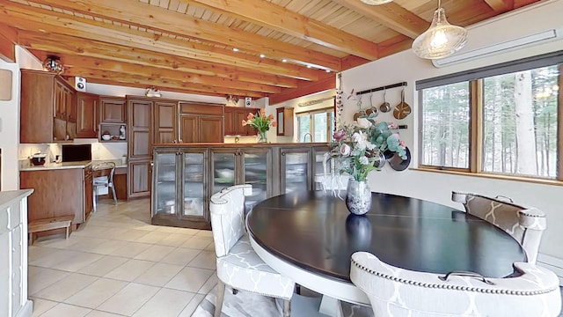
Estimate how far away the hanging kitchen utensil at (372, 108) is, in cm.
394.1
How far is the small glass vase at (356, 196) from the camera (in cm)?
166.3
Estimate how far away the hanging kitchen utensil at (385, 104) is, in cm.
380.3
